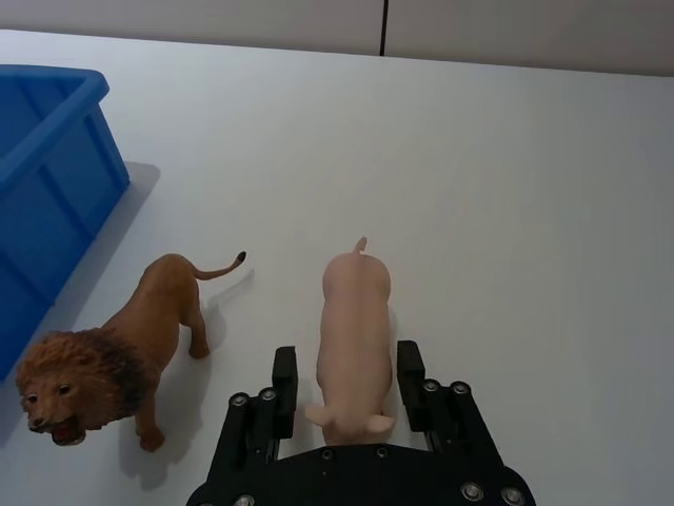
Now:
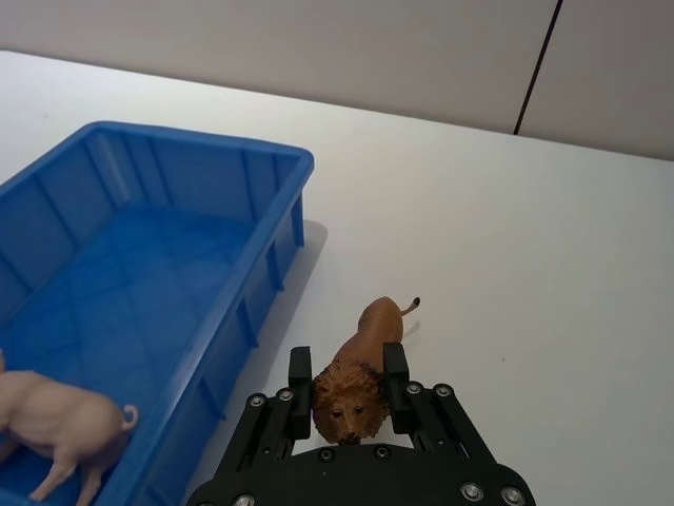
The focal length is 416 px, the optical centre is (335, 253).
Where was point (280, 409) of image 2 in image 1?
on the gripper
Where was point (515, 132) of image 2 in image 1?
[381, 53]
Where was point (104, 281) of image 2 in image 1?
out of view
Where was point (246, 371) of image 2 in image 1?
[39, 334]
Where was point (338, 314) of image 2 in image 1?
hidden
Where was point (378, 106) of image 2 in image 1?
[234, 41]
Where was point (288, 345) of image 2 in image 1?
[95, 297]
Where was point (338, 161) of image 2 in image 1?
[182, 100]
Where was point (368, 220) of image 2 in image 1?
[208, 155]
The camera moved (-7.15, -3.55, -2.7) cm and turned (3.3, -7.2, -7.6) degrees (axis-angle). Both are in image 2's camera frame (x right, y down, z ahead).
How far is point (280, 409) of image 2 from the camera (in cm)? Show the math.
In image 1: it moves with the camera, so can't triangulate
Depth by eye ~ 14.3 cm
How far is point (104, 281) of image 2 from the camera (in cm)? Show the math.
In image 1: out of view, so can't triangulate
Depth by eye ~ 28.7 cm
